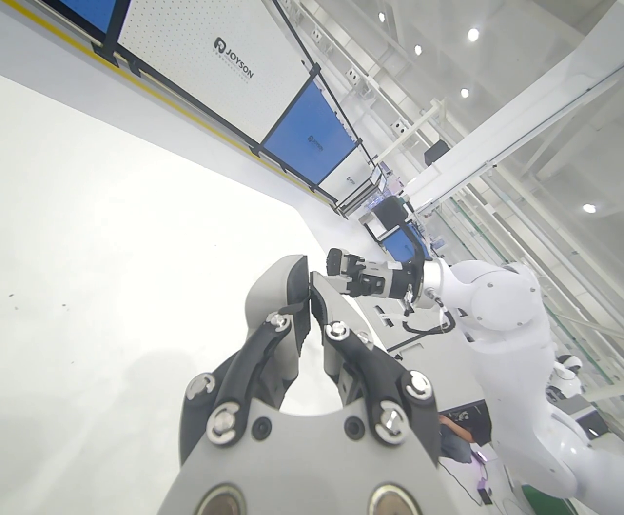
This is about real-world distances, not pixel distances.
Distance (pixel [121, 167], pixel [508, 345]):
0.57 metres
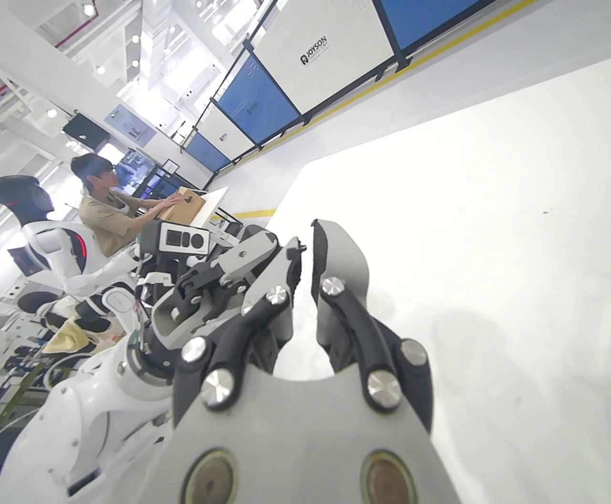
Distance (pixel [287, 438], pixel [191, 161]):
5.64 metres
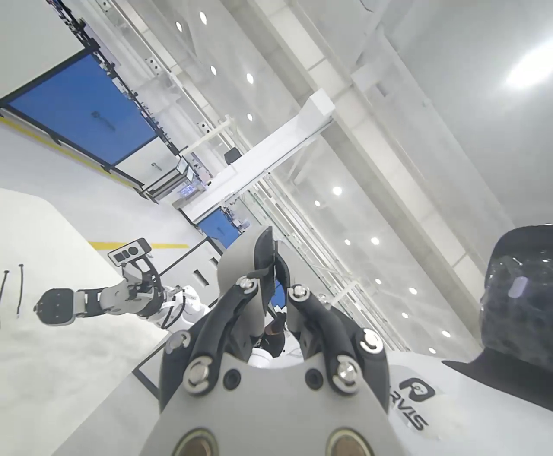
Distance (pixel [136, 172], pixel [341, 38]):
3.47 metres
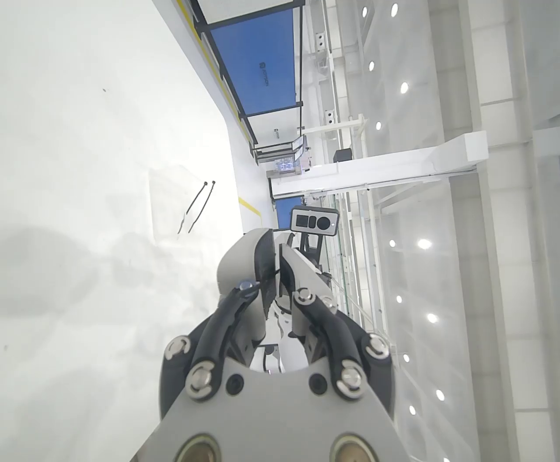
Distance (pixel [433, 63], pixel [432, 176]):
1.53 metres
